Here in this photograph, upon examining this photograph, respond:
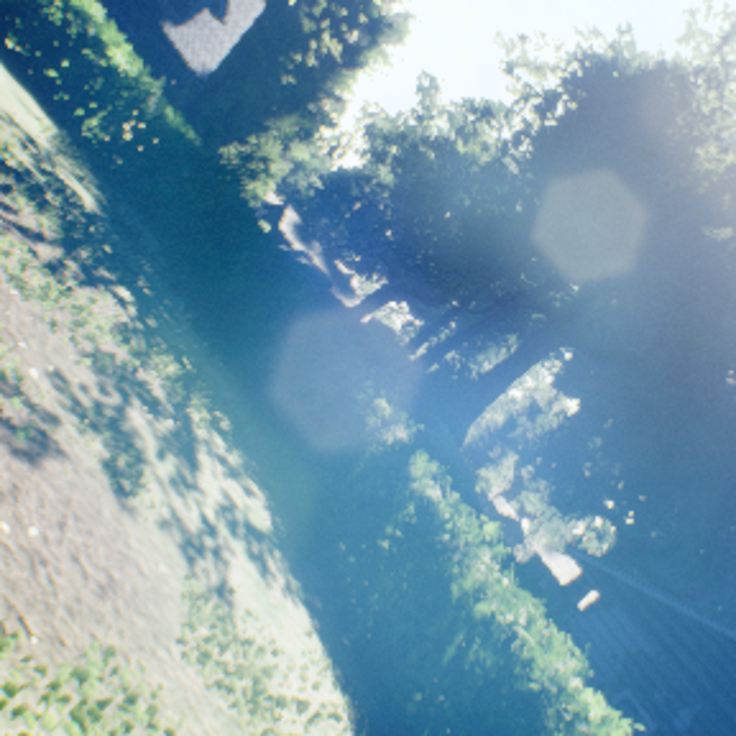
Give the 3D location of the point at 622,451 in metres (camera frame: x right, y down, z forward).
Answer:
(17.99, 5.69, 56.05)

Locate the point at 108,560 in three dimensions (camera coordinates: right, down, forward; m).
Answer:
(-2.01, 1.50, 7.11)

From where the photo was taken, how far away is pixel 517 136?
51.4 m

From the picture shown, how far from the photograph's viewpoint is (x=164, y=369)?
12928mm

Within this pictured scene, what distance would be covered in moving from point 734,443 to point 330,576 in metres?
41.0

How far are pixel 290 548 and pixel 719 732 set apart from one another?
31.3 feet

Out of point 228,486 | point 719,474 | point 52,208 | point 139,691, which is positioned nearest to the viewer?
point 139,691

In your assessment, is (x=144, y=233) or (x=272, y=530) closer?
(x=272, y=530)

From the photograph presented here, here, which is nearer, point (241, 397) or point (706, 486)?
point (241, 397)

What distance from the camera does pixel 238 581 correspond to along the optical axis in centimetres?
947

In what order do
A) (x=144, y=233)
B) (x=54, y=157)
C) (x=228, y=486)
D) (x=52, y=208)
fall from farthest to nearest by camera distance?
(x=144, y=233)
(x=54, y=157)
(x=52, y=208)
(x=228, y=486)

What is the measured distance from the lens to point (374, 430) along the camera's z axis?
586 inches

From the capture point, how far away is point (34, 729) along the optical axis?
513 centimetres

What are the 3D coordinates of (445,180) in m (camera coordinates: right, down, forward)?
(7.78, -18.30, 77.24)

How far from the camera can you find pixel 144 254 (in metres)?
18.0

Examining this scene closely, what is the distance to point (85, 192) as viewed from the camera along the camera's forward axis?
17.0 meters

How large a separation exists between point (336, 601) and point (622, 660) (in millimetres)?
8264

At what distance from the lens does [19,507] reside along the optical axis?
6.57m

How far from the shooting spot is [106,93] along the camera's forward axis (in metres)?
21.1

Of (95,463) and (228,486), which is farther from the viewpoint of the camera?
(228,486)

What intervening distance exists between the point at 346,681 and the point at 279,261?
42.4ft

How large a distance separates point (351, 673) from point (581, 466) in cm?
5062

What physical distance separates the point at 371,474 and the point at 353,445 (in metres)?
0.99
